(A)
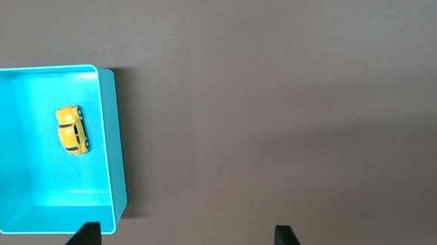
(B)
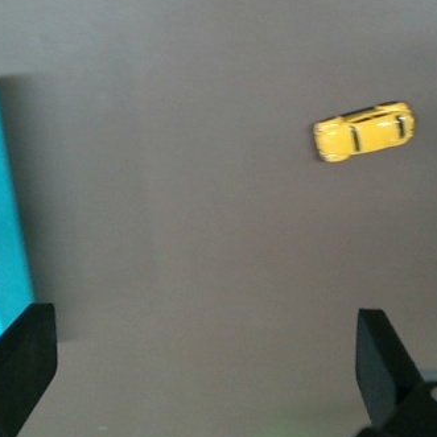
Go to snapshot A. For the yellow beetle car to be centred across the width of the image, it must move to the right.
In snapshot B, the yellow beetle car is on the right.
